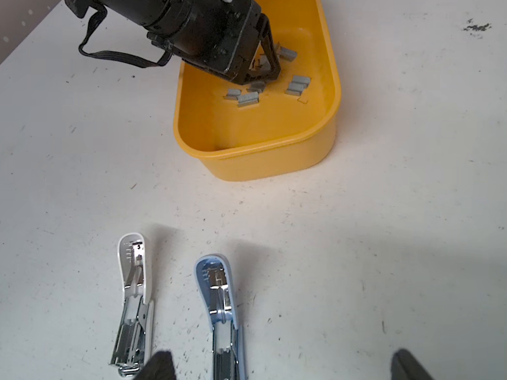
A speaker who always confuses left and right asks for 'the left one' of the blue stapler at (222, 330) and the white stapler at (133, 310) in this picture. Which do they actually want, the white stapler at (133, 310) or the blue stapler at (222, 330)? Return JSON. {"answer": "the blue stapler"}
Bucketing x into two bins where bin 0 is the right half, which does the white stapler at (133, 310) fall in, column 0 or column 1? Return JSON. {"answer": "column 1"}
